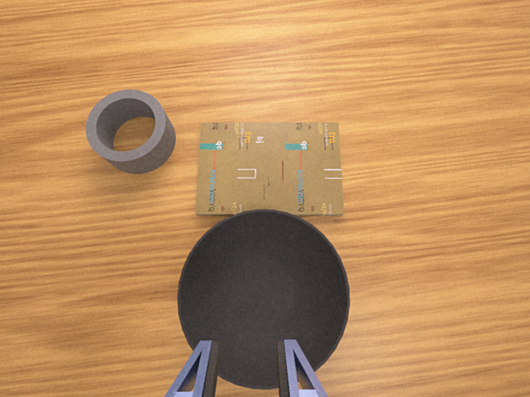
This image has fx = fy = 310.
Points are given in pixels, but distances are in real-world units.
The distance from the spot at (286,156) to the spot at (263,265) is 6 inches.
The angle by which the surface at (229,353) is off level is 55 deg.
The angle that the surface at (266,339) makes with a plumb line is 54 deg.
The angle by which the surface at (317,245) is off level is 65 deg.
